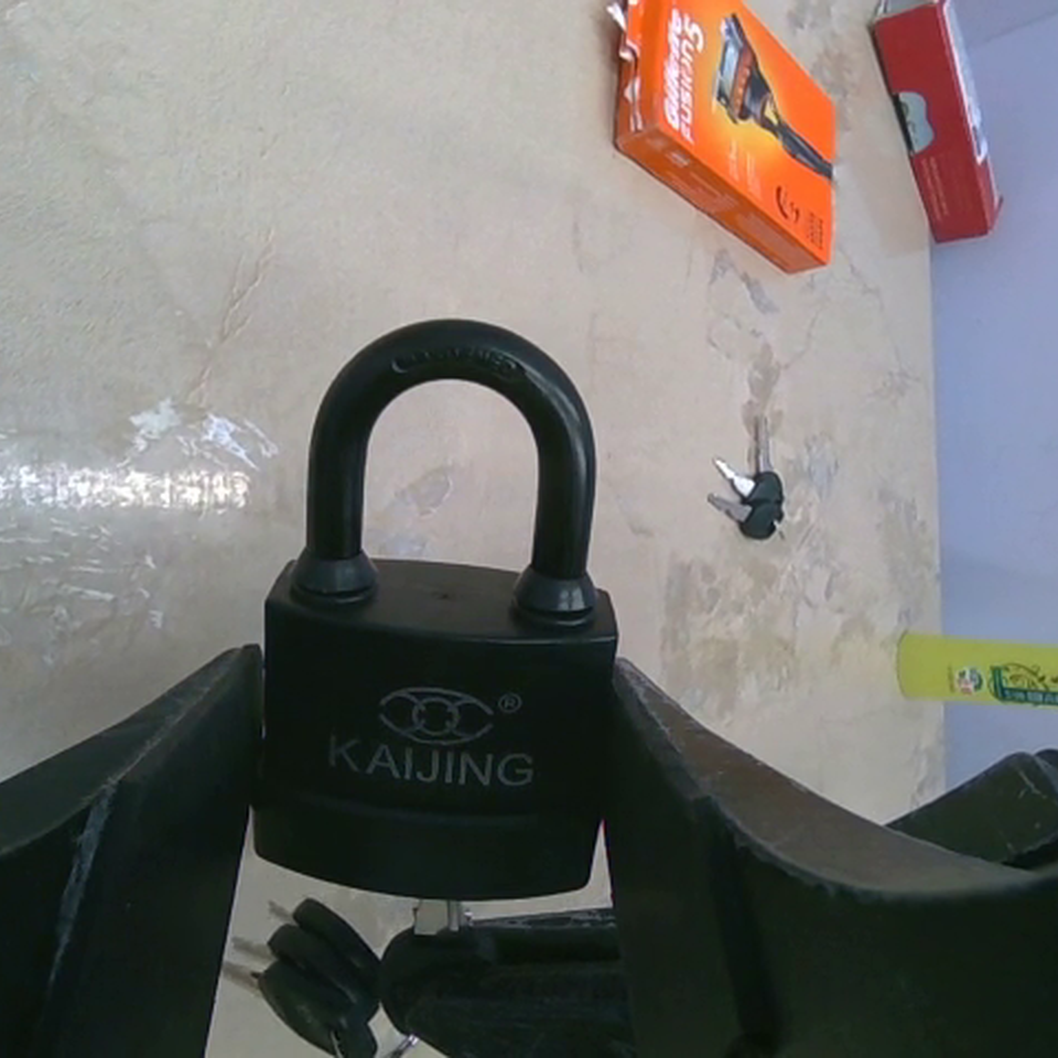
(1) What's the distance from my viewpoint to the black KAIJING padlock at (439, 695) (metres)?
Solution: 0.121 metres
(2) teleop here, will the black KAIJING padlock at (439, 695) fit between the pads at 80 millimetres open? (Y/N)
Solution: Y
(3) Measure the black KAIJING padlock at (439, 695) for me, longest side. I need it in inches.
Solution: 3.2 inches
